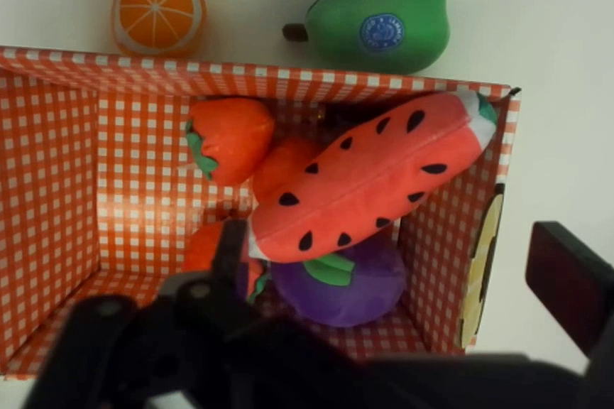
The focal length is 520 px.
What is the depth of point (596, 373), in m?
0.083
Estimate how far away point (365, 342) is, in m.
0.318
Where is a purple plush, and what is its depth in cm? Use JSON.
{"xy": [343, 284], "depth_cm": 29.8}
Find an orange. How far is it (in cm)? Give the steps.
Position in the image: (157, 13)
Edge pixels: (112, 10), (206, 14)
Span in pixels = sqrt((206 - 112)^2 + (14 - 10)^2) = 94 px
Real span: about 5.3 cm
Distance from the camera = focal length * real span / span in pixels = 520 * 5.3 / 94 = 29.3 cm
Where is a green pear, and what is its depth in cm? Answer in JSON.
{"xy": [390, 21], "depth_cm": 27.5}
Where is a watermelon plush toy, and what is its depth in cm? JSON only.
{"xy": [368, 177], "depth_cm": 24.7}
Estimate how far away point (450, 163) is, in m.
0.235
